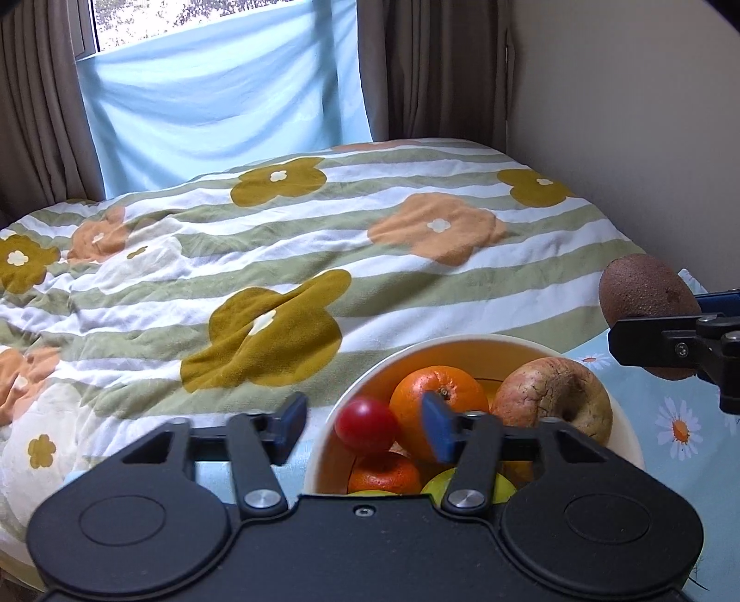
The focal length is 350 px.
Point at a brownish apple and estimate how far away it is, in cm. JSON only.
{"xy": [555, 398], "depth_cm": 14.7}
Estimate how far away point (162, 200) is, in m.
0.826
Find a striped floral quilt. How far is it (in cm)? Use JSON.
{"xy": [323, 241], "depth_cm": 67.6}
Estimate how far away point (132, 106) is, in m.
0.901
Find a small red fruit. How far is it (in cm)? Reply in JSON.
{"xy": [367, 425], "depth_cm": 17.1}
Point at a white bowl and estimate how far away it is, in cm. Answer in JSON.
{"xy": [462, 340], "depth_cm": 21.8}
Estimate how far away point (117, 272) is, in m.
0.663
